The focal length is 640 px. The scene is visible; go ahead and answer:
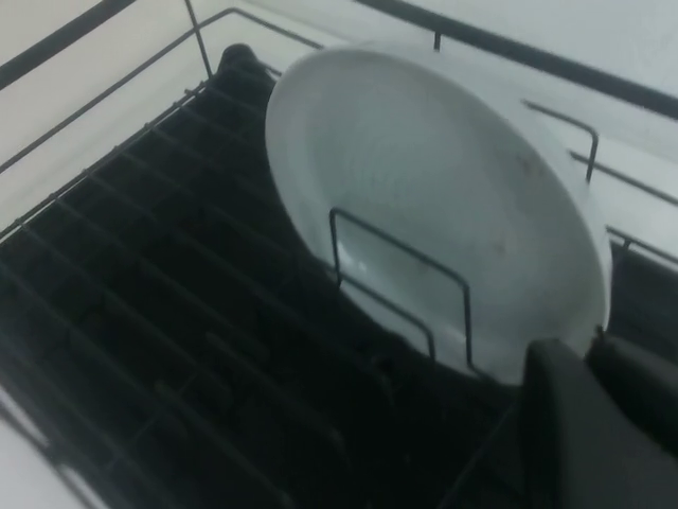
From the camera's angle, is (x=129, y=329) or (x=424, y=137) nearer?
(x=424, y=137)

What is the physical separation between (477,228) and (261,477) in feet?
0.561

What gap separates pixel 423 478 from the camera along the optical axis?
0.335 meters

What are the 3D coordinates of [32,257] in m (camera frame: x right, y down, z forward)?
(-0.218, -0.003, 0.472)

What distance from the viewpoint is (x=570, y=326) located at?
0.930 ft

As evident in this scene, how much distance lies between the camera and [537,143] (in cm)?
23.6

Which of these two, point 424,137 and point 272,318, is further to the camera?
point 272,318

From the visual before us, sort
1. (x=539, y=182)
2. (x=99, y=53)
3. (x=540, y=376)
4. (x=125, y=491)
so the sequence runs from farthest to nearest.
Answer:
(x=99, y=53) → (x=125, y=491) → (x=539, y=182) → (x=540, y=376)

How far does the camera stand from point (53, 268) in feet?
1.509

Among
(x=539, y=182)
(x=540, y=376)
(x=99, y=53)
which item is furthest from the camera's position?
(x=99, y=53)

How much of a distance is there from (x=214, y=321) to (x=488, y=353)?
0.175 m

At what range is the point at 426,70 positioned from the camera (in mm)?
243

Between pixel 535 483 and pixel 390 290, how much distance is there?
0.862 ft

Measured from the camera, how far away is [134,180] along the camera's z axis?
506 mm

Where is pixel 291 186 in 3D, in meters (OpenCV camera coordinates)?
(-0.021, -0.042, 0.354)

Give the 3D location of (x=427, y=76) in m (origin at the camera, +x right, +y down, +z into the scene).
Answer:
(0.037, -0.071, 0.247)

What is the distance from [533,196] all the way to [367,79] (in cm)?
8.6

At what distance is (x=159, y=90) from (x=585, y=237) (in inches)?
16.59

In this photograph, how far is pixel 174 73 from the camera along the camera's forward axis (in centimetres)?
56.1

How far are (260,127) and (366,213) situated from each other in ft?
0.679

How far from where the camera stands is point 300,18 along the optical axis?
52.5cm

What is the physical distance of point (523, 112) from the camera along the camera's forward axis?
23.9 cm
